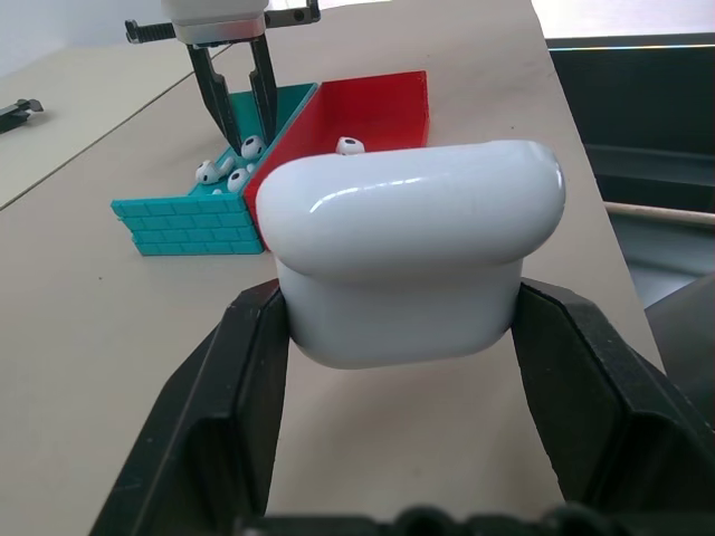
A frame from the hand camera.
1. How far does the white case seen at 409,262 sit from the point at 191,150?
about 299 millimeters
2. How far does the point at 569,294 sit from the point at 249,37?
about 221 millimeters
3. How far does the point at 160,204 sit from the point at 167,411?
about 163 millimeters
